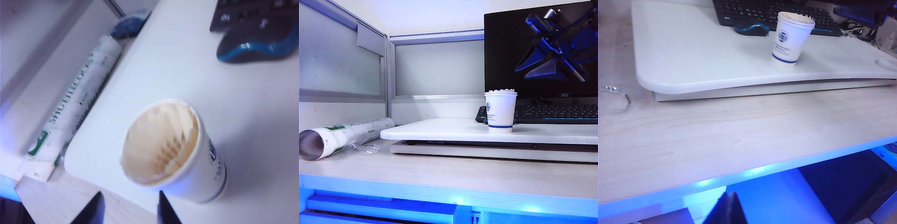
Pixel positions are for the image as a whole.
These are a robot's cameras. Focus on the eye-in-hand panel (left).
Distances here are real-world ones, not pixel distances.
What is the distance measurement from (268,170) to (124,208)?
0.231 meters

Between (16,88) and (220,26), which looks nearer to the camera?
(220,26)

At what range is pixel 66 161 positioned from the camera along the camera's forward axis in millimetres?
394

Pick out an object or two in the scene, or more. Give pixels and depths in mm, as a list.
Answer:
- badminton (163,140): 177 mm

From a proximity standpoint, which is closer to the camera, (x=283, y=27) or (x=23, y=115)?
(x=283, y=27)

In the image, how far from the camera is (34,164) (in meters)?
0.457

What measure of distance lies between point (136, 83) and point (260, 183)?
0.888 ft

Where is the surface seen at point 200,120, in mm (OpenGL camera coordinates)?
(35, -6, -153)

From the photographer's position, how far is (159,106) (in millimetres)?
185

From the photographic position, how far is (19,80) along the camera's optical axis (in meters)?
0.539

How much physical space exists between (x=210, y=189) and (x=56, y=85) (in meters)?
0.540

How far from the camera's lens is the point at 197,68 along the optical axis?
32.2 centimetres

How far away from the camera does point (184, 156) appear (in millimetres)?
148

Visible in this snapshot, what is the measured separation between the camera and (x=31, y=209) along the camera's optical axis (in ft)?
1.549

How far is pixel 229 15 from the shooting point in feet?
1.011

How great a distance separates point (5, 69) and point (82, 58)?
0.651 feet

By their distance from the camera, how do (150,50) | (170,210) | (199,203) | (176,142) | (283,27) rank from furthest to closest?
(150,50)
(283,27)
(199,203)
(176,142)
(170,210)

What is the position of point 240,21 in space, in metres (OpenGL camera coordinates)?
(0.122, 0.123, -0.294)
